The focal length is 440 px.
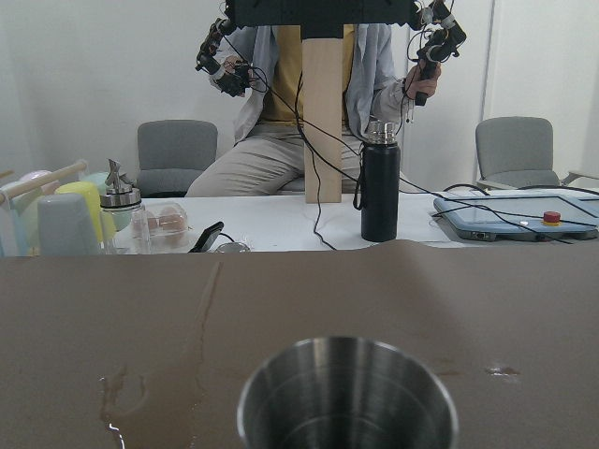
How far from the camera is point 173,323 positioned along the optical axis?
1.239ft

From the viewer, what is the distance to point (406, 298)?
0.41 meters

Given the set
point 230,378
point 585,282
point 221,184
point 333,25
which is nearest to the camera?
point 230,378

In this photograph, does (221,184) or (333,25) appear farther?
(221,184)

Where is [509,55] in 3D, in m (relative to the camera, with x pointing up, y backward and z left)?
(0.914, -2.315, -1.117)

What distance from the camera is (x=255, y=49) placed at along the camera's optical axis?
4.696 ft

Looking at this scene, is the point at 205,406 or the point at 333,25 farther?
the point at 333,25

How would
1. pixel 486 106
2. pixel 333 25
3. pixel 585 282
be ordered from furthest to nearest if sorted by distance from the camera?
pixel 486 106 > pixel 333 25 > pixel 585 282

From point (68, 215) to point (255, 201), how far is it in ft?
2.02

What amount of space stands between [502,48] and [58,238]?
7.942ft

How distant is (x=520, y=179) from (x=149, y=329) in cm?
203.5

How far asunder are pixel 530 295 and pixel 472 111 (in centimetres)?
223.8

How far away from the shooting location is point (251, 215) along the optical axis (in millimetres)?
1037

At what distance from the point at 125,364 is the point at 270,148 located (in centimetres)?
116.9

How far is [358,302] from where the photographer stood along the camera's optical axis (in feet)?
1.33

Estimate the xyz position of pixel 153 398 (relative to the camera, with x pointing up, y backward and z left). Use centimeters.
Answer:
(-11.4, -28.7, 9.6)

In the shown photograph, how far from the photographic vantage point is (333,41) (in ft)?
3.37

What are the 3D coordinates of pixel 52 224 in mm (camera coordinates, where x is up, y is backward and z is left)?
(3, -566, 322)

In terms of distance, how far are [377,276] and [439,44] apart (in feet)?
2.81

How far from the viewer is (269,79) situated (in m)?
1.44

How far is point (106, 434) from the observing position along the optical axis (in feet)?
0.85

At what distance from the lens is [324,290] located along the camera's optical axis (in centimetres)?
42.9

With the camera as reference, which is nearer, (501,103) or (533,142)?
(533,142)
